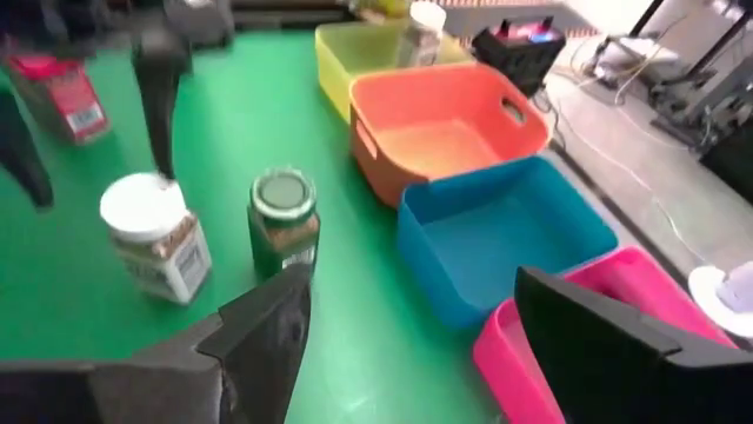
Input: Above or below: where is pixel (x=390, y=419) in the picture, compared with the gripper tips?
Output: below
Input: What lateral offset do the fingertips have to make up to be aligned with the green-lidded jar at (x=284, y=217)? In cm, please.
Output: 7.5 cm left
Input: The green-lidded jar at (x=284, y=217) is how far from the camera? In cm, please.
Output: roughly 24.9 cm
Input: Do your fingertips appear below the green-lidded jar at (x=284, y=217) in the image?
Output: yes
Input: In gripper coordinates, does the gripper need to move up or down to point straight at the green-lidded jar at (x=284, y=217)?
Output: down
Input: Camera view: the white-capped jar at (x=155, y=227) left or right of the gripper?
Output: left
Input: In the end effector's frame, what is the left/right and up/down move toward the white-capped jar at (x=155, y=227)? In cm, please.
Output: 14.5 cm left and 3.1 cm down
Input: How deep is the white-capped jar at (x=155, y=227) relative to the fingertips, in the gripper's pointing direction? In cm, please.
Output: roughly 11.2 cm
